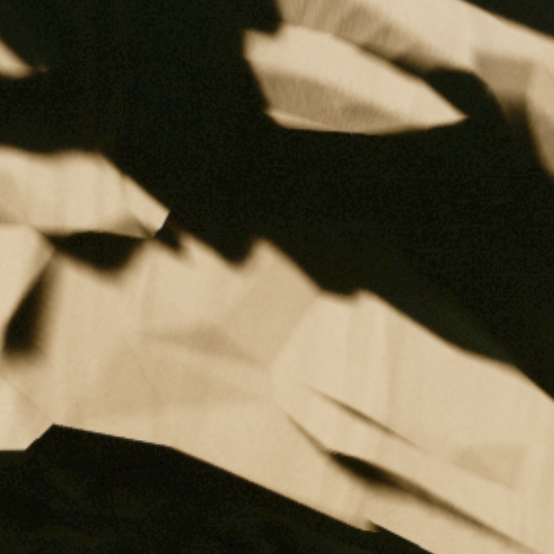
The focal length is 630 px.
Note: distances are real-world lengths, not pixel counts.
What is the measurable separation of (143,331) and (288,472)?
7.00ft

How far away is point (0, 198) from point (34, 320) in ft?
4.00

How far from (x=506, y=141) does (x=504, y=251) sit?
1.44 m

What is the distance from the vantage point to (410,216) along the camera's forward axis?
749cm

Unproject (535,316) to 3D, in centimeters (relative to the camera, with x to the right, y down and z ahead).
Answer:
(307, 48, 713)

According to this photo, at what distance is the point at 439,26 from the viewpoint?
5849mm

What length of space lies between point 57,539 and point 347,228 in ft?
21.3

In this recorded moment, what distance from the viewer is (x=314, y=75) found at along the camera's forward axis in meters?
6.00

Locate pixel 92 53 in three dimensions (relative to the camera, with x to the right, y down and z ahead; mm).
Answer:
(-1836, -2247, 6852)

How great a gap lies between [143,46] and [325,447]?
4518 millimetres

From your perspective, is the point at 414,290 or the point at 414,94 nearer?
the point at 414,94

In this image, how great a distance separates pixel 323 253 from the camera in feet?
23.1

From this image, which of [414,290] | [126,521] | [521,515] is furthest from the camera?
[126,521]

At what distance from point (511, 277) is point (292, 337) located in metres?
2.71

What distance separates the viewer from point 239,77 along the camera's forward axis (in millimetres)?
6377

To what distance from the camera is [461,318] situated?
7132 millimetres

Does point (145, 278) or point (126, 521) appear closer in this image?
point (145, 278)

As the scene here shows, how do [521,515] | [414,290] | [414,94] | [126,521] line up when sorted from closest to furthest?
[414,94] → [521,515] → [414,290] → [126,521]

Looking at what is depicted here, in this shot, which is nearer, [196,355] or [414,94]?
[414,94]

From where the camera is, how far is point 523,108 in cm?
626

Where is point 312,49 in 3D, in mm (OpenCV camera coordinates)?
(362, -2084, 6019)

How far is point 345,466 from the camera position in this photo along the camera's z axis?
21.7 feet

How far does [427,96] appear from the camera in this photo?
5950 mm
